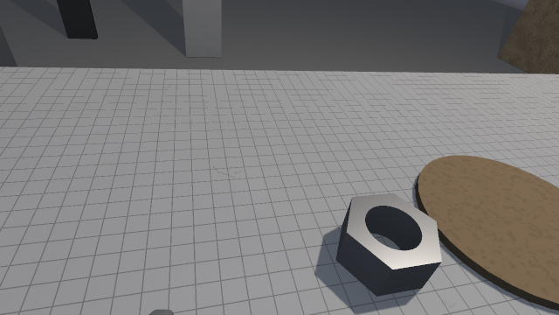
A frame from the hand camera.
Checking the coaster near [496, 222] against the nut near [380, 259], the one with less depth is the nut.
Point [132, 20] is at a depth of 218.9 centimeters.
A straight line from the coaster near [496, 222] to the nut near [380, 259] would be 7.5 centimeters long.
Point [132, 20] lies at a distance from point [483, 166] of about 251.1 centimeters.
